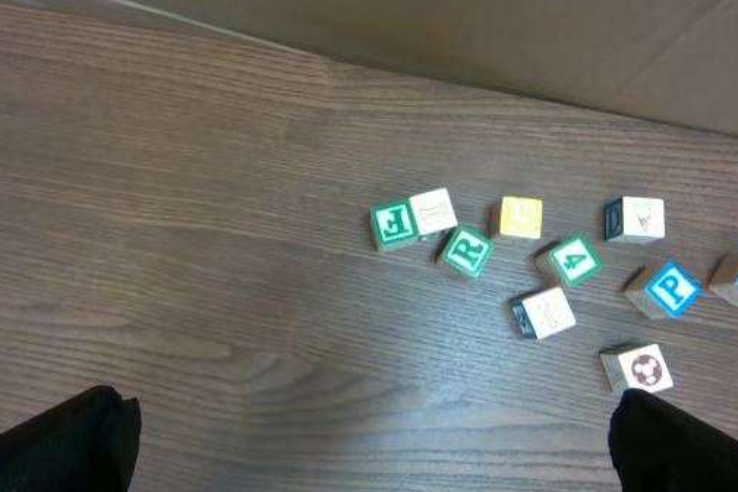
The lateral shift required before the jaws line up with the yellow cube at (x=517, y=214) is 0.120 metres right.
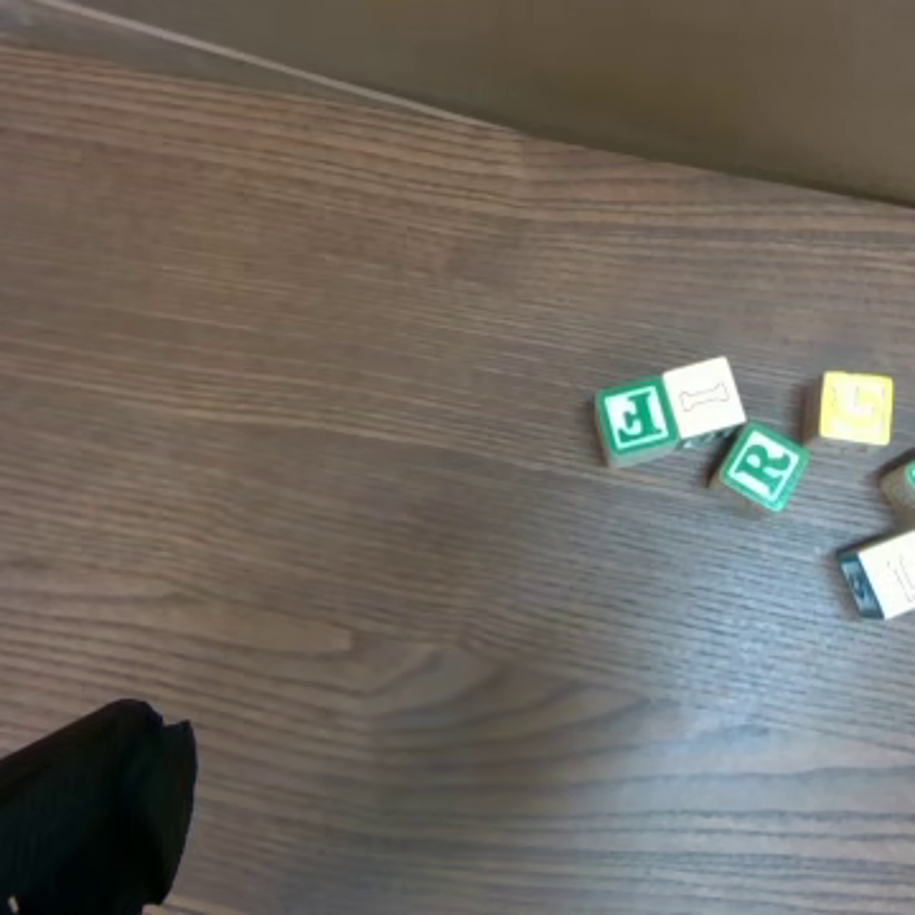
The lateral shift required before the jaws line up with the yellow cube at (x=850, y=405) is 0.120 metres right.
